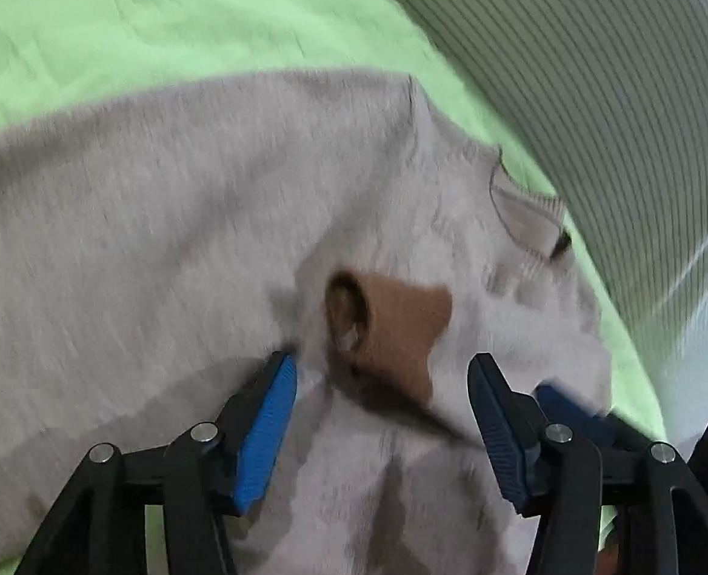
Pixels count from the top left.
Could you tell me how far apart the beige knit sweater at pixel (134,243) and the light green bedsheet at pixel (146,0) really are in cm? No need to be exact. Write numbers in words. fourteen centimetres
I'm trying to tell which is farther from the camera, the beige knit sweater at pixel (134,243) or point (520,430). the beige knit sweater at pixel (134,243)
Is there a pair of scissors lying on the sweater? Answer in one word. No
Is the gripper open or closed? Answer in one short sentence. The gripper is open.
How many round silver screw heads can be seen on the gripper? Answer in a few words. Four screw heads.
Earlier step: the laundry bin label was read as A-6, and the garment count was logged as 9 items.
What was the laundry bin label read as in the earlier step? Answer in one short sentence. The laundry bin label was read as A-6.
